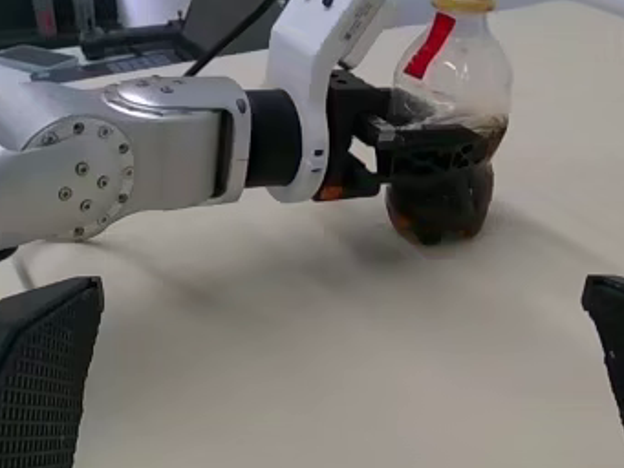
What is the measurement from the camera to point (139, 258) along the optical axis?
42.5cm

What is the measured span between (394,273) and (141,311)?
143 millimetres

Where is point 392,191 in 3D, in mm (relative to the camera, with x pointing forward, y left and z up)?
(422, -46, 24)

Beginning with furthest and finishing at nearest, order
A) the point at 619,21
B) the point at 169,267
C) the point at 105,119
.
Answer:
the point at 619,21 → the point at 169,267 → the point at 105,119

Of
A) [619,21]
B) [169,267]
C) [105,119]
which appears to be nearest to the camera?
[105,119]

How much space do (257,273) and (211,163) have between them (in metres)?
0.09

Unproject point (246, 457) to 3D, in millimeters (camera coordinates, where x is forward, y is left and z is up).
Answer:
(301, 28, -94)

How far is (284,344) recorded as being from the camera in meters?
0.36

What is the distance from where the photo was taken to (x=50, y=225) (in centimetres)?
30.0

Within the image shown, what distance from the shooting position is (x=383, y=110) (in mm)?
393

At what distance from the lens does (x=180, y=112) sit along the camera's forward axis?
1.069 ft

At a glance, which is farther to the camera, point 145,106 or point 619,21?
point 619,21

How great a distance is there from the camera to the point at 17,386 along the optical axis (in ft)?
0.23

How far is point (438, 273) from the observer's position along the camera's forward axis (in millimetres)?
418

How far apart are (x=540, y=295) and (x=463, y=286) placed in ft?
0.14

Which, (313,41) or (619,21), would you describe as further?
(619,21)

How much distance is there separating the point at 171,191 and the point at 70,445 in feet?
0.85

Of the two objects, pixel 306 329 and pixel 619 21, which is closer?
pixel 306 329

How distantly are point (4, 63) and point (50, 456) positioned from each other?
293mm

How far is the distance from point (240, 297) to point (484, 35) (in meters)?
0.20

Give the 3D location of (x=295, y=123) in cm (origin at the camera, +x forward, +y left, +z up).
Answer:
(36.0, 0.9, 5.5)

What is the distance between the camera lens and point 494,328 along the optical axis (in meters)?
0.38

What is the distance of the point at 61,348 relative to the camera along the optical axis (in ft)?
0.28
